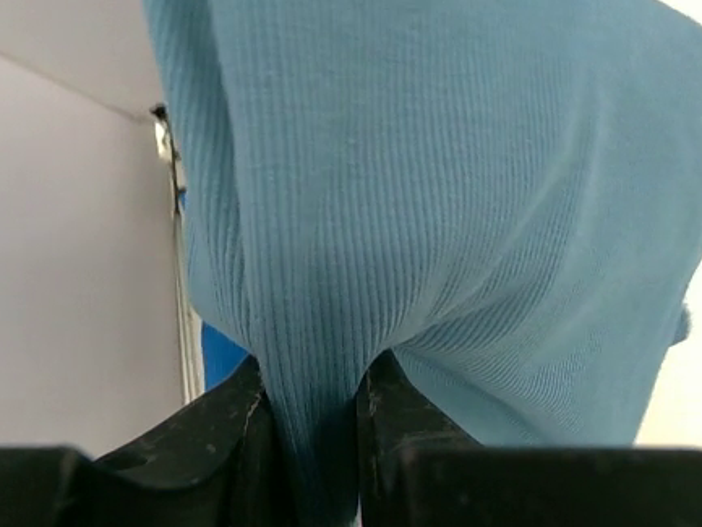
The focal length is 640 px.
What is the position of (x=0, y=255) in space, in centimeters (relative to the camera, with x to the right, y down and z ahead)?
(-18.5, -0.4, 33.5)

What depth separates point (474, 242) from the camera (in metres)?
0.130

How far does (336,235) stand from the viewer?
106mm

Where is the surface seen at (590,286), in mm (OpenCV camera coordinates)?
(69, 7, 183)

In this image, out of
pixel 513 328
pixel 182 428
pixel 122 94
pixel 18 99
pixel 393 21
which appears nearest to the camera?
pixel 182 428

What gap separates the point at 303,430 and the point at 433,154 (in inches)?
2.17

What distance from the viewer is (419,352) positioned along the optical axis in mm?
145

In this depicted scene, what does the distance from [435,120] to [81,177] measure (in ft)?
1.131

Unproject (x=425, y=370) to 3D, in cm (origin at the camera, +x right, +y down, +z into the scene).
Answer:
(1.8, 2.5, 15.0)

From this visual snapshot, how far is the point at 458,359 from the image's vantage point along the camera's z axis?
0.154 m

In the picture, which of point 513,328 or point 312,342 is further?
point 513,328

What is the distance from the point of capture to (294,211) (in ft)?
0.332

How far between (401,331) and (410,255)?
0.051ft

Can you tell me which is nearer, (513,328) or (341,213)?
(341,213)

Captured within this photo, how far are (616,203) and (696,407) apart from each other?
16.9 cm

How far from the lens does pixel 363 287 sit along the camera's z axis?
110mm

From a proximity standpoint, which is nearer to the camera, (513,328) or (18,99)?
(513,328)

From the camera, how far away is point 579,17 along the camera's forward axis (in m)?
0.157

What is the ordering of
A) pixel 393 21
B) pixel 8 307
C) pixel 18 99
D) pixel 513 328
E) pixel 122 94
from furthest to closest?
1. pixel 122 94
2. pixel 18 99
3. pixel 8 307
4. pixel 513 328
5. pixel 393 21

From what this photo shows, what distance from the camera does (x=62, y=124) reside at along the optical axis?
40.1 cm

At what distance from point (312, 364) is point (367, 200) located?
29 mm

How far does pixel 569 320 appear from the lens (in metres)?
0.182

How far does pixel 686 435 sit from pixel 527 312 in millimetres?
192
